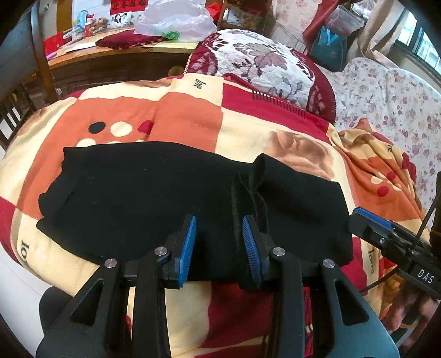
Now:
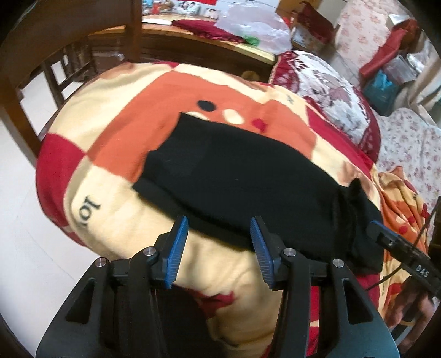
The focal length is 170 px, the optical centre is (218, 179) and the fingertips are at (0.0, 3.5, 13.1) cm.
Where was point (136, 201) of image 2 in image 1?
[46, 238]
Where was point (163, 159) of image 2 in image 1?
[44, 200]
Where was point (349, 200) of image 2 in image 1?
[256, 188]
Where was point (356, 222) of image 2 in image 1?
[268, 213]
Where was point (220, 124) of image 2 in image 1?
[96, 146]
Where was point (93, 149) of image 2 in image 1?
[20, 201]
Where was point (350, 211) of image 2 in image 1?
[257, 201]
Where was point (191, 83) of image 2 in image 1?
[89, 108]
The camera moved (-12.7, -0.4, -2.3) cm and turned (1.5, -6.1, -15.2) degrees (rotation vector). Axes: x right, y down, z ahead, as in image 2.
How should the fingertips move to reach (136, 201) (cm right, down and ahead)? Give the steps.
In image 1: (46, 238)
Lens distortion: too large to triangulate
Estimated depth ≈ 16.0 cm
Right of the camera ≈ -8.4 cm
Down from the camera ≈ 2.2 cm
Offset = (right, down, depth) - fingertips = (-8.4, 2.2, 16.0) - (0.0, 3.5, 13.1) = (-8.4, -1.3, 2.9) cm
Between the fingers? no
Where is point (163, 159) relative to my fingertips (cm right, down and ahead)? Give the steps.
In image 1: (44, 200)
Lens distortion: too large to triangulate
Estimated depth ≈ 15.7 cm
Right of the camera ≈ -5.3 cm
Down from the camera ≈ -1.9 cm
Offset = (right, down, depth) - fingertips = (-5.3, -1.9, 15.7) - (0.0, 3.5, 13.1) = (-5.3, -5.4, 2.6) cm
Between the fingers? no
